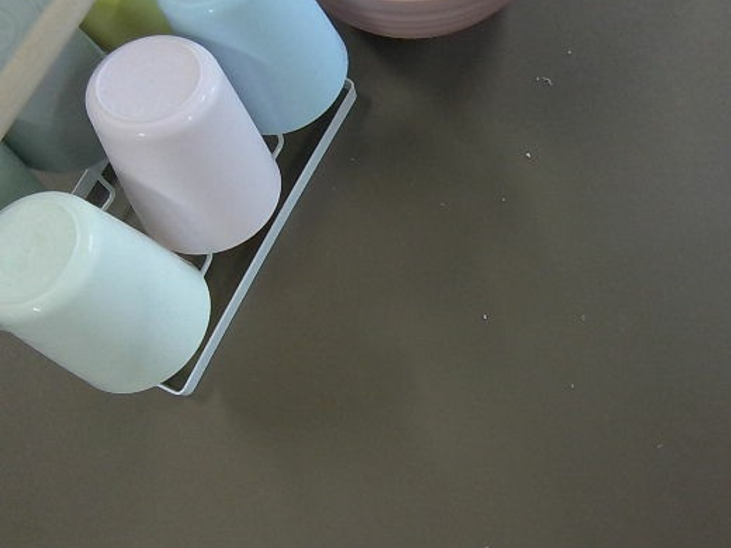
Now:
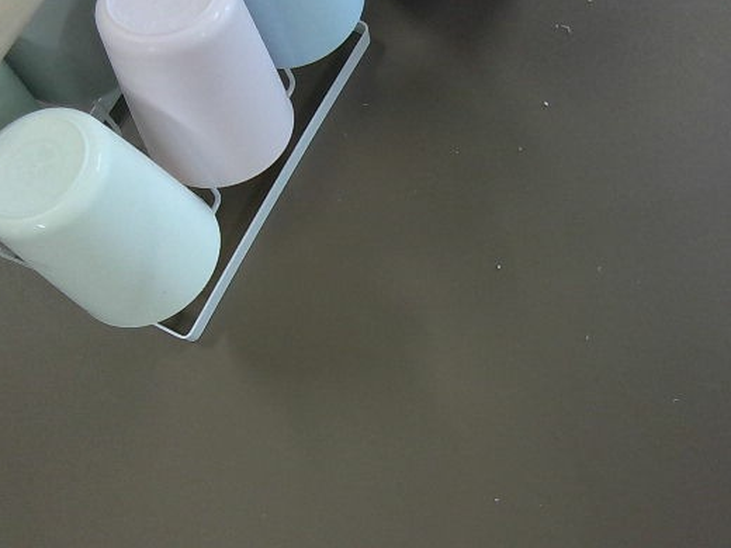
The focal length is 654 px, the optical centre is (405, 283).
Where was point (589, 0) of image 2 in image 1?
[568, 52]
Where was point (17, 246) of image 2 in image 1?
[14, 328]
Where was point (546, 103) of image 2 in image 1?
[527, 153]
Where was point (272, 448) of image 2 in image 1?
[265, 501]
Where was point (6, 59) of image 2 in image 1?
[3, 141]
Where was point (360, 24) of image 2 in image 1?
[347, 81]
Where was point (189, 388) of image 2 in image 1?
[184, 442]
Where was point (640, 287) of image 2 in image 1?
[623, 334]
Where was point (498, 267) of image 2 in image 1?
[484, 317]
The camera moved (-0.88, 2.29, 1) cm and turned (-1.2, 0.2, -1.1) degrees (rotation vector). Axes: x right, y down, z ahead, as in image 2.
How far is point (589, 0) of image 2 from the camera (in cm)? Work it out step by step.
In image 1: (568, 52)
Lens distortion: small
Without the rotation = (568, 52) rotated by (1.2, -0.2, 1.1) degrees = (571, 40)
Parallax in y = 40 - 0 = 40 px
Pixels from centre = 40 - 283 = -243 px
Depth = (focal length * move down - pixels from centre * move ahead) / parallax = (654 * 2.29 - (-243) * 1) / 40 = (1497.66 - (-243)) / 40 = 1740.66 / 40 = 43.5 cm
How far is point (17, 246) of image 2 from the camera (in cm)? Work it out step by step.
In image 1: (14, 328)
Lens distortion: small
Without the rotation = (14, 328) rotated by (1.2, -0.2, 1.1) degrees = (11, 307)
Parallax in y = 307 - 246 = 61 px
Pixels from centre = 307 - 283 = 24 px
Depth = (focal length * move down - pixels from centre * move ahead) / parallax = (654 * 2.29 - 24 * 1) / 61 = (1497.66 - 24) / 61 = 1473.66 / 61 = 24.2 cm
